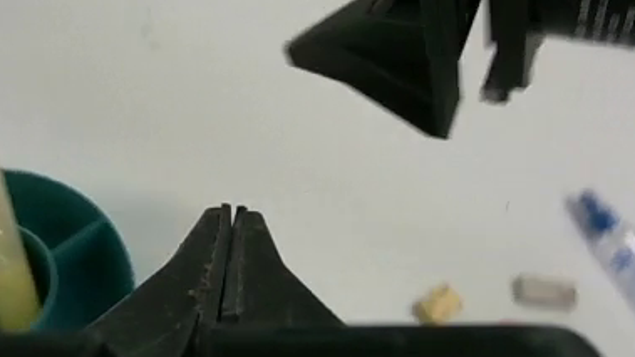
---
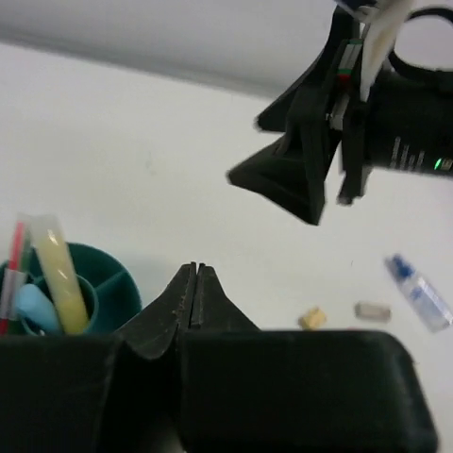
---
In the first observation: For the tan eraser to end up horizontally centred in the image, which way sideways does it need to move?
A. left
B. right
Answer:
A. left
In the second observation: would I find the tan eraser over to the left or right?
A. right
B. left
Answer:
A. right
